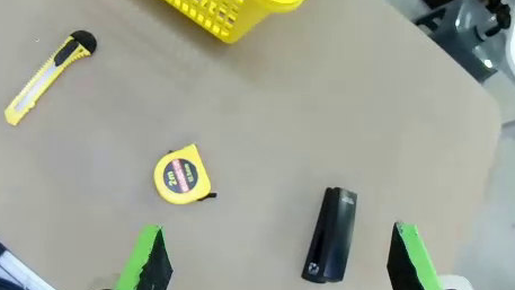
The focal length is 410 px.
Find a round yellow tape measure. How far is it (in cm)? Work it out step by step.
Position in the image: (181, 181)
Endpoints: (170, 152), (190, 201)
Size in the image = √((190 − 170)² + (201 − 152)²) = 53 px
Real size ≈ 5.6 cm
Depth = focal length × real size ÷ size in the image = 410 × 5.6 ÷ 53 = 43.3 cm
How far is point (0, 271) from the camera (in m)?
0.412
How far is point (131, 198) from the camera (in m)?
0.403
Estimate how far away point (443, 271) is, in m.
0.483
